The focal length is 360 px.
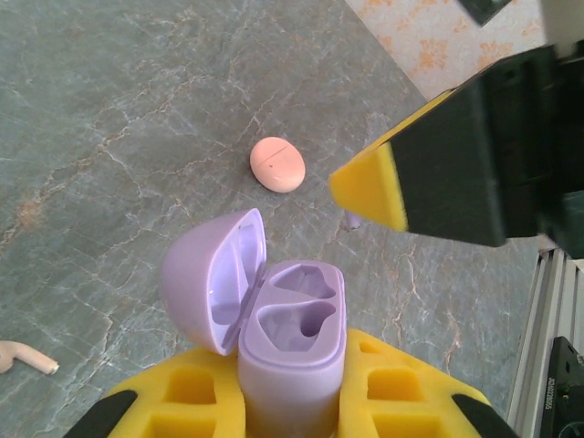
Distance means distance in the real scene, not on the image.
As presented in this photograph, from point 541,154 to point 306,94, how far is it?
0.307 meters

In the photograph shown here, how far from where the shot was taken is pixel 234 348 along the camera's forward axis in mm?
69

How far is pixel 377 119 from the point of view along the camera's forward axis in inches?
18.07

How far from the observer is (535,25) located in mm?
503

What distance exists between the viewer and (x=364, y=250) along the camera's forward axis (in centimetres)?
33.0

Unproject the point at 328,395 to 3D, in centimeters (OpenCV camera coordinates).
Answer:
(0.7, 3.1, 6.2)

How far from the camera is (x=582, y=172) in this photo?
0.107 metres

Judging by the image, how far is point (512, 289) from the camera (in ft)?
1.467

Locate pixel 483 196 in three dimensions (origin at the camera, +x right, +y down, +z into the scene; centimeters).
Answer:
(6.8, -0.8, 12.4)

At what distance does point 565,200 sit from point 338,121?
0.314 metres

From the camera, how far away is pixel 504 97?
11.7 cm

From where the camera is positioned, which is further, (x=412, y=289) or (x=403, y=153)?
(x=412, y=289)

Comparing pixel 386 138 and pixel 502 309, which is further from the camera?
pixel 502 309

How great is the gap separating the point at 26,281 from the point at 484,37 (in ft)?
2.115

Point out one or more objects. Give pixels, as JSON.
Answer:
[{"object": "lilac charging case", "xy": [294, 350]}]

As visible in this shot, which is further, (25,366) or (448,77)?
(448,77)

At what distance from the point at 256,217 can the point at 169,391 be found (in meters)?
0.046

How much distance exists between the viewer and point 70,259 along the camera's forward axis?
0.645 feet
